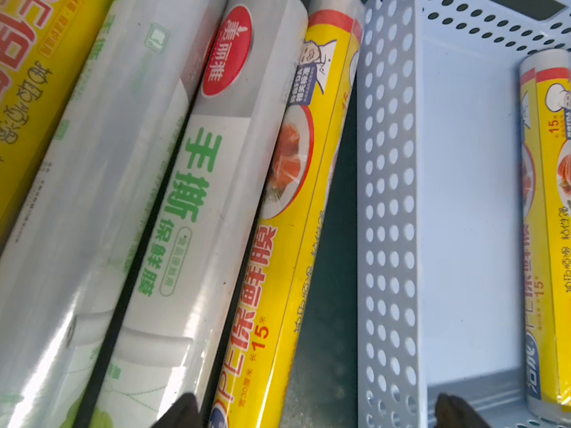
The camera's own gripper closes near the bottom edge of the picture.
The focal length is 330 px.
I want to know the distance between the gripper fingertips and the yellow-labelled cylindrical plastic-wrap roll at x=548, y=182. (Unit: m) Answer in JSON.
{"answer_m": 0.291}

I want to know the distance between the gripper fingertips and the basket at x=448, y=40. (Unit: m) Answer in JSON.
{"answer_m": 0.300}

